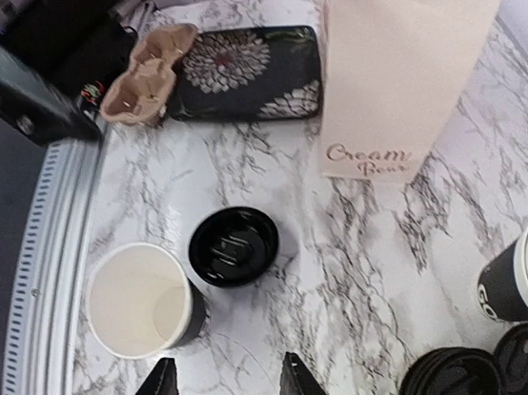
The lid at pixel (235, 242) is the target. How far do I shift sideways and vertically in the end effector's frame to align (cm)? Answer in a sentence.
It's 1.2cm to the right and 9.4cm down in the gripper's frame.
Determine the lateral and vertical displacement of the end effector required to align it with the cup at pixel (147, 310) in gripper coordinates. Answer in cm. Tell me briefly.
Move 8.2cm to the left and 15.5cm down.
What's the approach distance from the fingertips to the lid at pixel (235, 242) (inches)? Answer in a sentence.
Ignoring sideways offset, the lid at pixel (235, 242) is ahead of the fingertips along the approach axis by 8.9in.
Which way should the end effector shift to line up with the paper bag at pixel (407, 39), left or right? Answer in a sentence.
With the gripper as reference, the paper bag at pixel (407, 39) sits to the right.
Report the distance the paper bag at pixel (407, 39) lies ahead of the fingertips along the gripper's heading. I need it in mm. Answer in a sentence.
Counting only the direction the gripper points, the paper bag at pixel (407, 39) is ahead of the jaw tips by 142mm.
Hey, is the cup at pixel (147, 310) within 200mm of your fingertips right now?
nope
